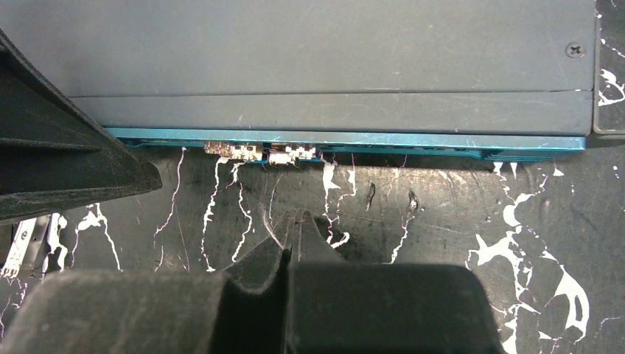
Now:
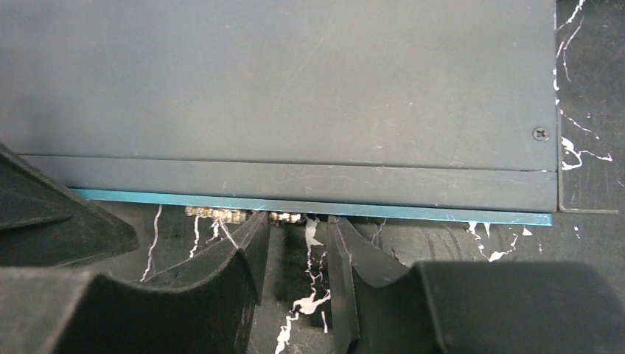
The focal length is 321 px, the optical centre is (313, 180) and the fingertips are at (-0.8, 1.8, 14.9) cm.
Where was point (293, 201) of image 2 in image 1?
[308, 131]
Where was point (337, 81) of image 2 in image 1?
[354, 10]
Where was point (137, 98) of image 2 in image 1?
[158, 37]
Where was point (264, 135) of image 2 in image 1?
[280, 67]
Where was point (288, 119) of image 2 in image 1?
[303, 50]
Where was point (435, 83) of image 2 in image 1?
[458, 3]
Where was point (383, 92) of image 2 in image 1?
[402, 19]
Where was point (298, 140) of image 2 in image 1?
[314, 70]
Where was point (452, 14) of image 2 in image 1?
out of view
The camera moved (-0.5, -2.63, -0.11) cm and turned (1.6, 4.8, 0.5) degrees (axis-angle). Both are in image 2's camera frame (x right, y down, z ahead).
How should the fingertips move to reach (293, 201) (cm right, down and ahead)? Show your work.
In image 1: (308, 131)
Lens distortion: small
Without the rotation = (308, 131) rotated by (-1.6, -4.8, -0.5) degrees = (281, 140)
Shift in y = 140 - 201 = -61 px
Pixels from centre = 140 - 180 = -40 px
Depth = (focal length * move down - pixels from centre * move ahead) / shift = (321 * (-2.63) - (-40) * (-0.11)) / (-61) = (-844.23 - 4.4) / (-61) = -848.63 / (-61) = 13.9 cm
Right of the camera = (x - centre x) * depth / focal length = (293 - 313) * 13.9 / 321 = -0.9 cm
Down from the camera = (y - centre y) * depth / focal length = (201 - 180) * 13.9 / 321 = 0.9 cm
Offset = (right, down, depth) - fingertips = (-0.9, 0.9, 13.9) - (-0.8, 1.8, 14.9) = (-0.1, -0.9, -1.0) cm
Between the fingers? maybe
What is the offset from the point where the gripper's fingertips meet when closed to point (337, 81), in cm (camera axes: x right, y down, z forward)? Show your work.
In image 1: (354, 10)
Lens distortion: small
Without the rotation = (354, 10) rotated by (-1.6, -4.8, -0.5) degrees = (325, 22)
Shift in y = 22 - 81 = -59 px
Pixels from centre = 22 - 180 = -158 px
Depth = (focal length * move down - pixels from centre * move ahead) / shift = (321 * (-2.63) - (-158) * (-0.11)) / (-59) = (-844.23 - 17.38) / (-59) = -861.61 / (-59) = 14.6 cm
Right of the camera = (x - centre x) * depth / focal length = (337 - 313) * 14.6 / 321 = 1.1 cm
Down from the camera = (y - centre y) * depth / focal length = (81 - 180) * 14.6 / 321 = -4.5 cm
Offset = (right, down, depth) - fingertips = (1.1, -4.5, 14.6) - (-0.8, 1.8, 14.9) = (1.9, -6.3, -0.3) cm
Between the fingers? no
